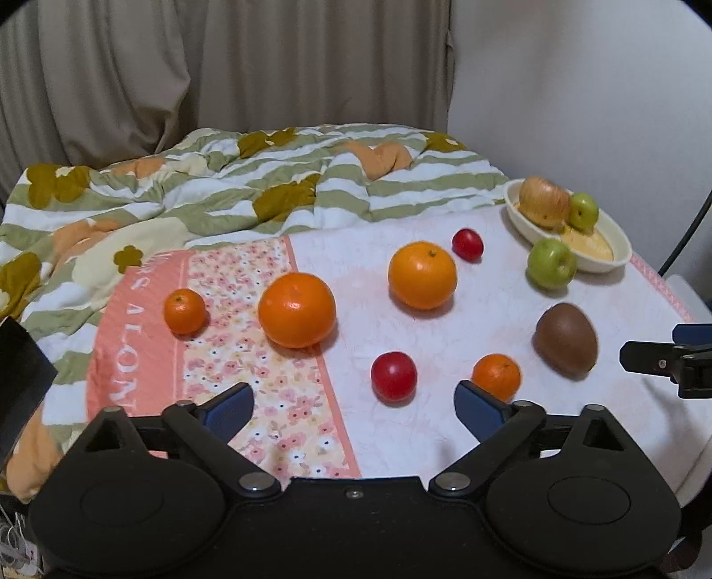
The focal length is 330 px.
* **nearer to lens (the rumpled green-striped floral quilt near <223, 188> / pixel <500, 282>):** Pixel <500, 282>.
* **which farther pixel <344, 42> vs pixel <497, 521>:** Pixel <344, 42>.
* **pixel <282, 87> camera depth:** 113.5 centimeters.
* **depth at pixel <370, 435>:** 20.4 centimeters.
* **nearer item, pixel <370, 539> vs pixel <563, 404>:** Pixel <370, 539>.
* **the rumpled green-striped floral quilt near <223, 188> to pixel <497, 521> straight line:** 87.1 centimeters.
